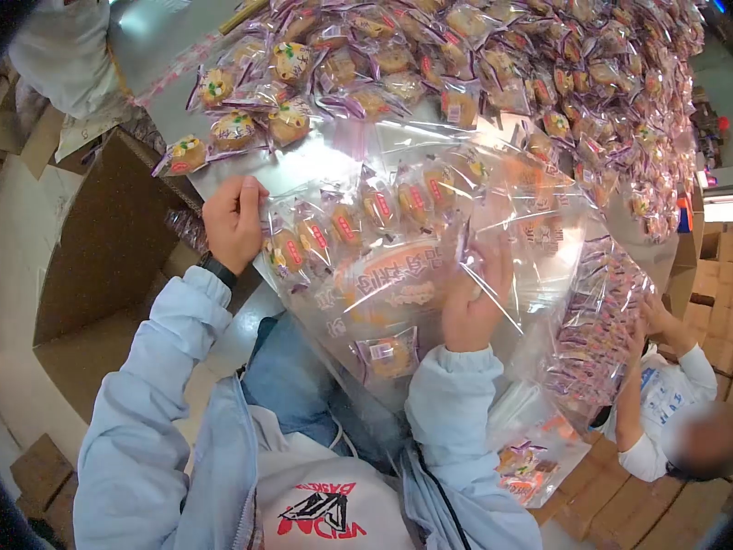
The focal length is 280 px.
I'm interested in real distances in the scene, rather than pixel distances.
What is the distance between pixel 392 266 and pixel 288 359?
22.8cm

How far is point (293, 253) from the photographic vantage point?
0.302 metres

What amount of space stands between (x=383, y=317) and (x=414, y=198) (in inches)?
6.39

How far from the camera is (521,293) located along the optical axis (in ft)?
1.361

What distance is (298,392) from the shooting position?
0.421 metres

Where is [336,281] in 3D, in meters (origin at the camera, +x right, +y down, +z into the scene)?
(-0.039, 0.009, 0.365)

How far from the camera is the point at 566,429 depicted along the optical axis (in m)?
0.440

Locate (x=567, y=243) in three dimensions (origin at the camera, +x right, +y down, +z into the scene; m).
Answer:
(0.375, -0.058, 0.427)

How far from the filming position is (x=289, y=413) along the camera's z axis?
1.319ft

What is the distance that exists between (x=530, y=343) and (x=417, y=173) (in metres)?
0.348

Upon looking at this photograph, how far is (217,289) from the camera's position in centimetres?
28.4

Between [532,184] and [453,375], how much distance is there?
33.1 cm

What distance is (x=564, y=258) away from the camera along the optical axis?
42.3cm

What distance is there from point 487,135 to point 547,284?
274 millimetres

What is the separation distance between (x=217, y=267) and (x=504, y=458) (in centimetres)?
54.6

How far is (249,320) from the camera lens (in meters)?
1.138

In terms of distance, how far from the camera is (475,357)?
0.299 m

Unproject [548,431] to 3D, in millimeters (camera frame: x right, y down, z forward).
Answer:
(382, 335, 435)
